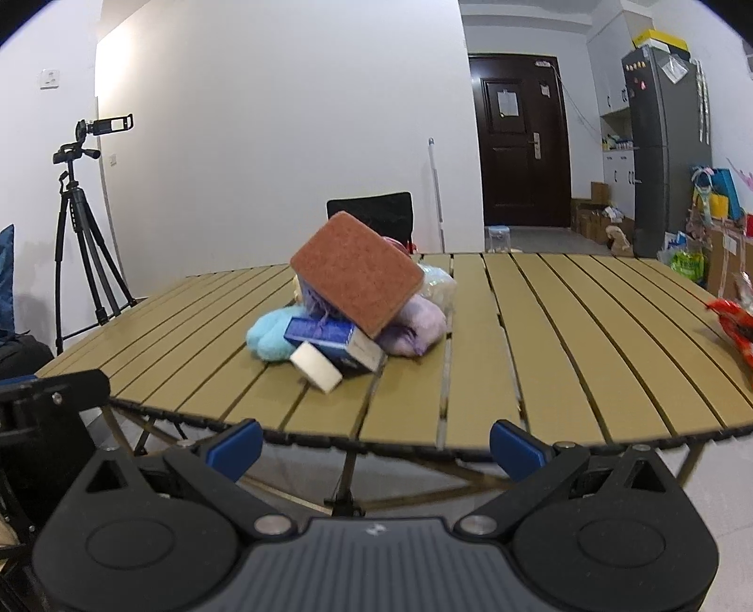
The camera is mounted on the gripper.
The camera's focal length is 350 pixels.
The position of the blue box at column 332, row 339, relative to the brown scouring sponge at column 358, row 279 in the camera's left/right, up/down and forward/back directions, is 0.8 inches left, 2.0 inches down and 0.1 inches back.
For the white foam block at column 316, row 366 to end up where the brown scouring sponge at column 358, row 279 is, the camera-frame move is 1.3 inches right, 2.8 inches up and 0.0 inches forward.
